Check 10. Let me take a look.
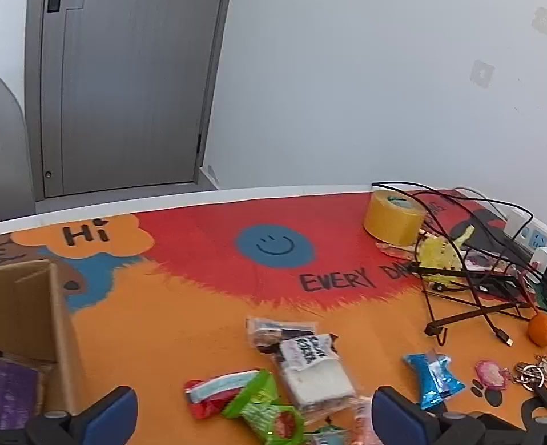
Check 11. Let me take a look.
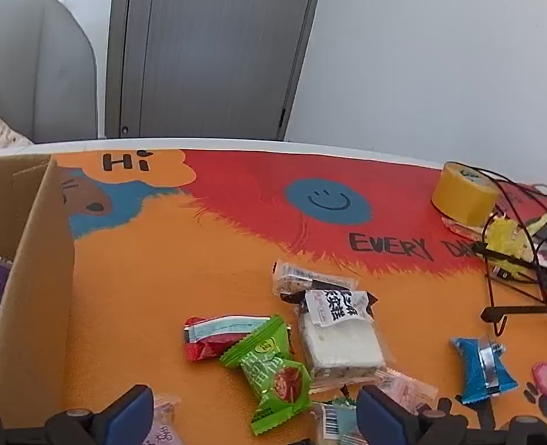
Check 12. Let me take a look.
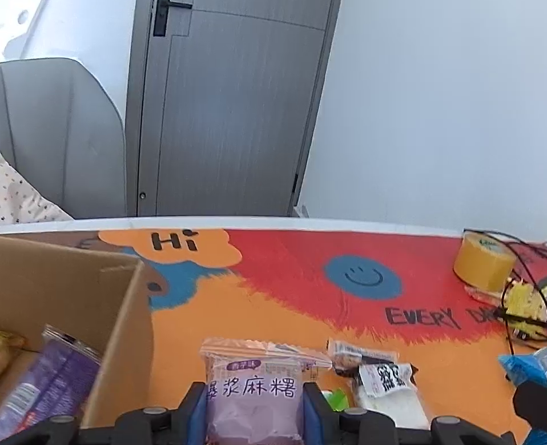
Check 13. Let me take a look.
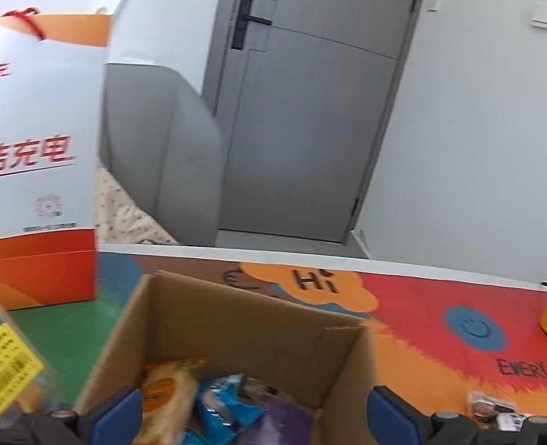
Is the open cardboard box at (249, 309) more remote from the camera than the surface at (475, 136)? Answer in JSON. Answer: {"answer": false}
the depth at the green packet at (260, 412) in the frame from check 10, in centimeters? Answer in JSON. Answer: {"answer_cm": 26.8}
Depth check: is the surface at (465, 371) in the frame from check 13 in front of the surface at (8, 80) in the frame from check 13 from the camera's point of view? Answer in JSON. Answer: {"answer": false}
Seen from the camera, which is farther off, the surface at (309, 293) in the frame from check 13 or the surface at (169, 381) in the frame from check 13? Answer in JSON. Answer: {"answer": "surface at (309, 293) in the frame from check 13"}
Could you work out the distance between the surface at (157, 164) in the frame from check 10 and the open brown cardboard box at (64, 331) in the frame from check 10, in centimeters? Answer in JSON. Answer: {"answer_cm": 195.1}
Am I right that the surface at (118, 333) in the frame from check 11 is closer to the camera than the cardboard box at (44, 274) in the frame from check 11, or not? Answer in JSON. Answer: {"answer": false}
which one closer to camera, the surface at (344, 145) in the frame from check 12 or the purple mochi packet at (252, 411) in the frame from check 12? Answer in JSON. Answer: {"answer": "purple mochi packet at (252, 411) in the frame from check 12"}
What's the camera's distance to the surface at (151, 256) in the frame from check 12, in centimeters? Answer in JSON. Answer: {"answer_cm": 44.3}
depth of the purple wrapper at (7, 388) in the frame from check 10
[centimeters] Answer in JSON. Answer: {"answer_cm": 22.1}
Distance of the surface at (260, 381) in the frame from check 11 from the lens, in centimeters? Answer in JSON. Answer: {"answer_cm": 22.1}
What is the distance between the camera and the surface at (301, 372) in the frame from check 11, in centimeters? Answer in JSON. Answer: {"answer_cm": 22.8}
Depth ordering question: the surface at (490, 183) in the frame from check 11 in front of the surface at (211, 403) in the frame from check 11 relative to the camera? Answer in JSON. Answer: {"answer": false}
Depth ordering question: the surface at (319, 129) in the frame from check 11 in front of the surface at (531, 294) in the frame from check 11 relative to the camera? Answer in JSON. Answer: {"answer": false}
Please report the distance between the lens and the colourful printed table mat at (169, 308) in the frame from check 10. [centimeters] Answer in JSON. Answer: {"answer_cm": 37.8}
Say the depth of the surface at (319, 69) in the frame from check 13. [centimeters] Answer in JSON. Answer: {"answer_cm": 183.9}
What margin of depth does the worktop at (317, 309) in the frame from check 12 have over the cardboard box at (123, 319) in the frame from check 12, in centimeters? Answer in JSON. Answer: {"answer_cm": 20.9}
